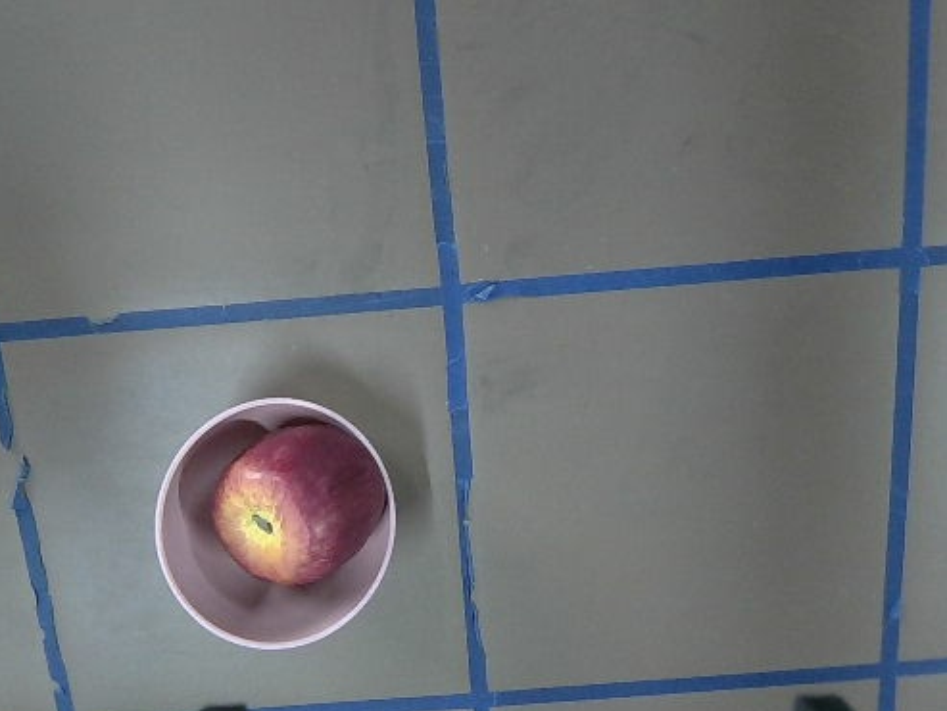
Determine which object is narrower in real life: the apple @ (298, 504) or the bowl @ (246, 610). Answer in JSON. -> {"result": "apple"}
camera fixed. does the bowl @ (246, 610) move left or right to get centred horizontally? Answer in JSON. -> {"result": "right"}
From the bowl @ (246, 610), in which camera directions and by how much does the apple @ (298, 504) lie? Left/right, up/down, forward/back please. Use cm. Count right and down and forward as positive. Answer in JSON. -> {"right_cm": 3.5, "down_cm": -6.1, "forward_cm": -4.6}
